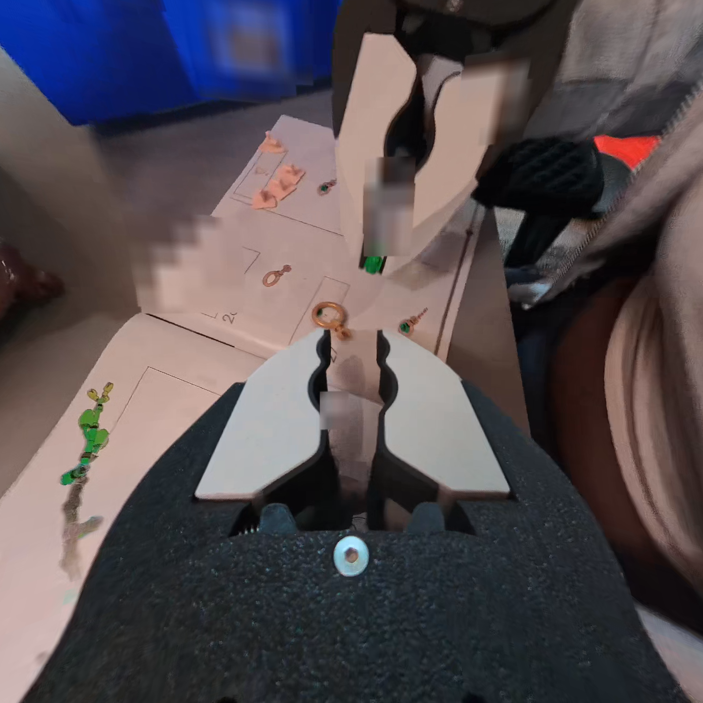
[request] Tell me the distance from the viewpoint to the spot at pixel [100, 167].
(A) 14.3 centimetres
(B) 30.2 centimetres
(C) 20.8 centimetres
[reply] C
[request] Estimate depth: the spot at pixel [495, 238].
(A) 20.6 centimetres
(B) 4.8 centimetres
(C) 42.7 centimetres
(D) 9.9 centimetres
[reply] A
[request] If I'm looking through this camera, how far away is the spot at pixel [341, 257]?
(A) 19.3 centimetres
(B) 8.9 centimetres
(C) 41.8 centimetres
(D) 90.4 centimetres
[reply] A
